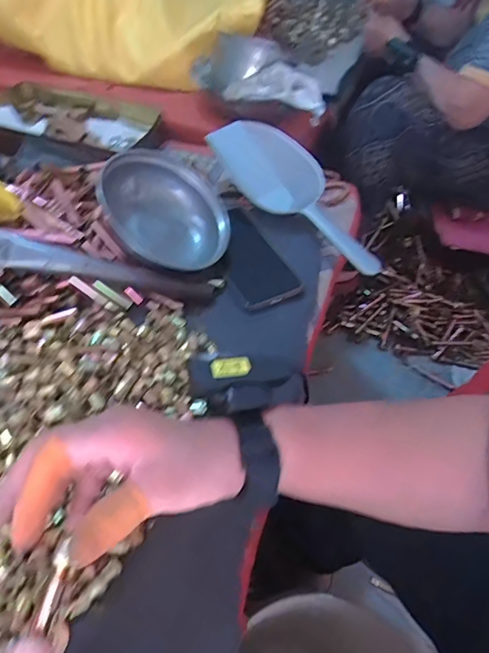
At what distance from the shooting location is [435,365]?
1.092 m

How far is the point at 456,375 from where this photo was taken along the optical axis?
1.096m

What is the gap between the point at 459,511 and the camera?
337mm

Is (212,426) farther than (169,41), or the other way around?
(169,41)

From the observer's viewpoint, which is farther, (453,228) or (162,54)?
(453,228)

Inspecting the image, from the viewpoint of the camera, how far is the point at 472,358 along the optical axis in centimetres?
111.0

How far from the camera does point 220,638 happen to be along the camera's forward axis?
0.333 meters

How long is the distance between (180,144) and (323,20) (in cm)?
65.4

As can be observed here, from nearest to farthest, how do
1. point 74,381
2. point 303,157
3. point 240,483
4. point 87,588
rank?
point 240,483
point 87,588
point 74,381
point 303,157

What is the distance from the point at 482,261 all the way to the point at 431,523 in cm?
90.9

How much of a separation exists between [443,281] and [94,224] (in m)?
0.946

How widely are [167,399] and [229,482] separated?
144 mm

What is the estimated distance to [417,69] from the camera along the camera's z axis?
93.7cm

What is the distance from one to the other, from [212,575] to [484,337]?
3.380ft

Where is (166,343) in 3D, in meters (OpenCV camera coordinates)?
(-0.076, 0.016, 0.445)

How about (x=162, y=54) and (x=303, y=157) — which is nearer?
(x=303, y=157)

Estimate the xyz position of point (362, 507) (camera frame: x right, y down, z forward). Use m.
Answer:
(0.085, 0.131, 0.334)

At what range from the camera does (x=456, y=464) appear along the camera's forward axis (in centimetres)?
33.0

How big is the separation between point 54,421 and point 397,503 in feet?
0.881

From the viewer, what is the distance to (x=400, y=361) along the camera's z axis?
109.4 cm

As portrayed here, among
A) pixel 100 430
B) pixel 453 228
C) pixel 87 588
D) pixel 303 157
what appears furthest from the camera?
pixel 453 228

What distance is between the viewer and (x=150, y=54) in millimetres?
756

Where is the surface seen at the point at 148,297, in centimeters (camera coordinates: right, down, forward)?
(-10.3, -3.1, 49.5)
